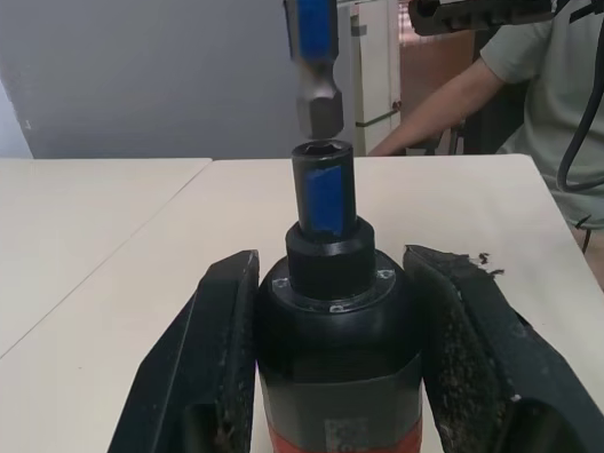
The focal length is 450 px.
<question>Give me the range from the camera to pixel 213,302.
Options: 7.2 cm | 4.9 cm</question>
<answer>7.2 cm</answer>
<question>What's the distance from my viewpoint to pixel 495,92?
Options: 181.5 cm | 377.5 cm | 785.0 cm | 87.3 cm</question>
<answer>87.3 cm</answer>
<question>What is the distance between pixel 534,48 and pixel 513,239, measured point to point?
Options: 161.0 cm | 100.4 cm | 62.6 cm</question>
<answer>62.6 cm</answer>
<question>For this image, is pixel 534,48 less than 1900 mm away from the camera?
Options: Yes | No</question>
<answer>Yes</answer>
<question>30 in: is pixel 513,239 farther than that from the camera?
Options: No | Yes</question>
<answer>No</answer>
